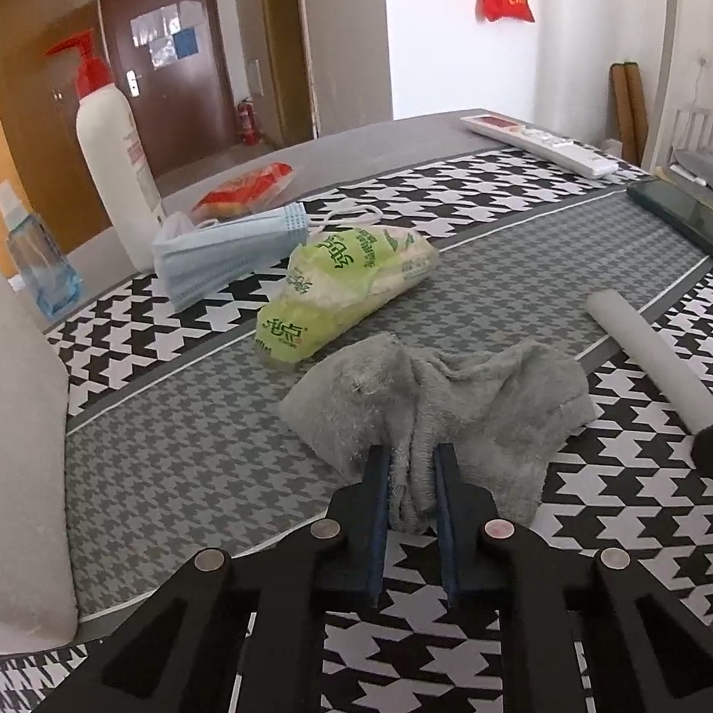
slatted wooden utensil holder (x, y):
not visible
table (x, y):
column 161, row 472
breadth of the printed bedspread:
not in frame
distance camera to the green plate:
not in frame
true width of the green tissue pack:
4.1 cm
